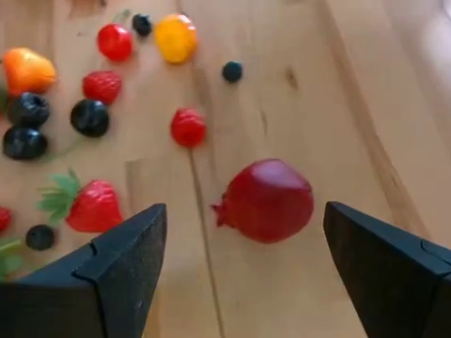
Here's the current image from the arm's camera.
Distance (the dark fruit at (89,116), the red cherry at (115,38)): 6.3 centimeters
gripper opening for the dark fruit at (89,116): 2.4 centimeters
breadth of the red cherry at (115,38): 2.5 centimeters
